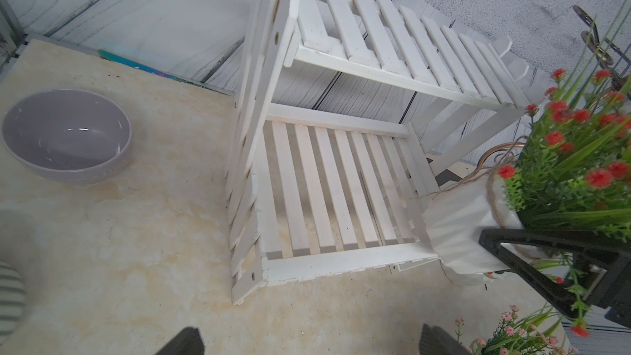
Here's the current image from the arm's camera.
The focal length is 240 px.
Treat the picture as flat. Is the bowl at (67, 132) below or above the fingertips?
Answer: Above.
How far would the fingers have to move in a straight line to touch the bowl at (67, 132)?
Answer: Roughly 39.6 cm.
